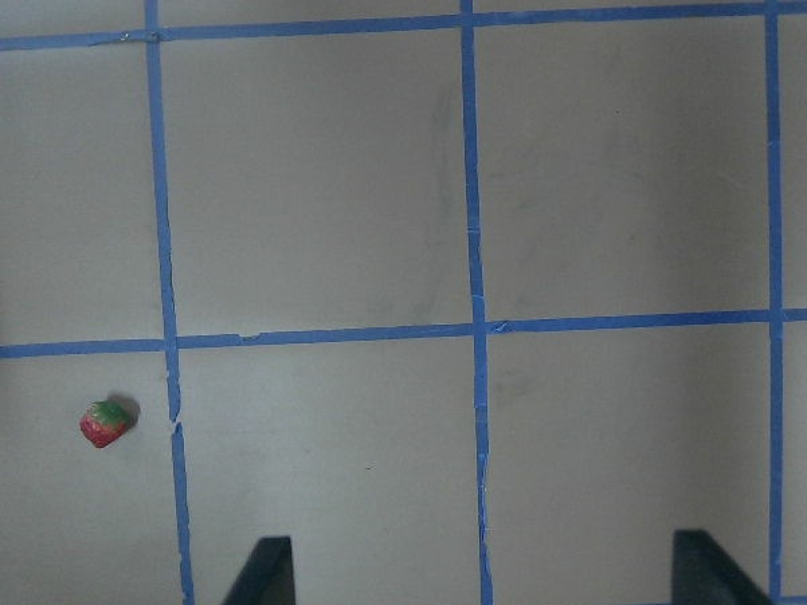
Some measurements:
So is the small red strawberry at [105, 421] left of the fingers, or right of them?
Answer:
Left.
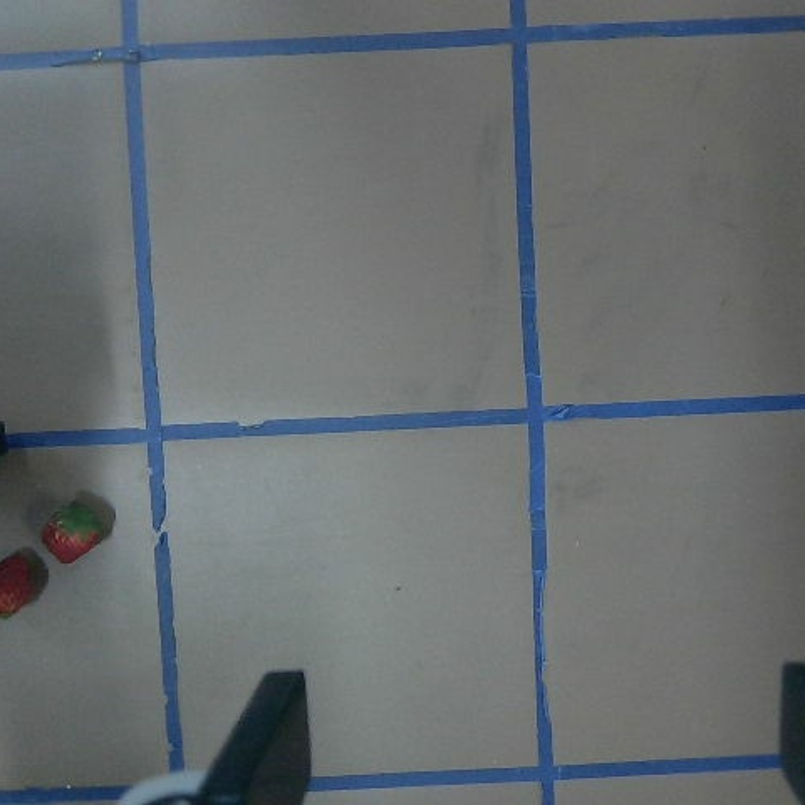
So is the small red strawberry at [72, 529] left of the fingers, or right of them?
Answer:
Left.
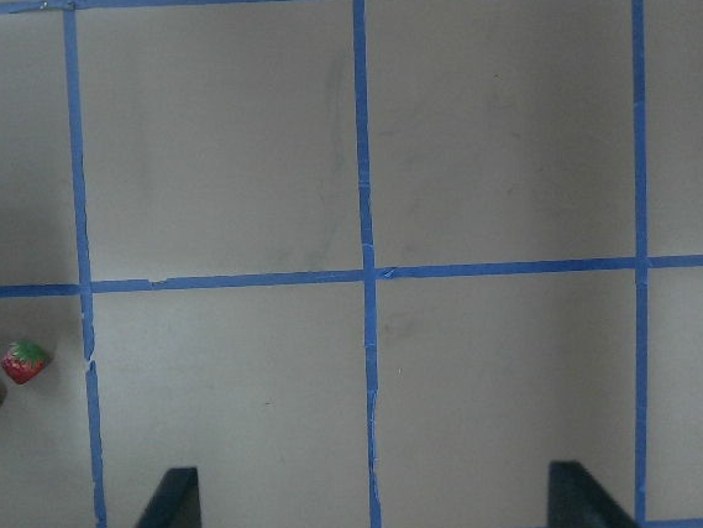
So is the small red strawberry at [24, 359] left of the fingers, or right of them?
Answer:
Left.
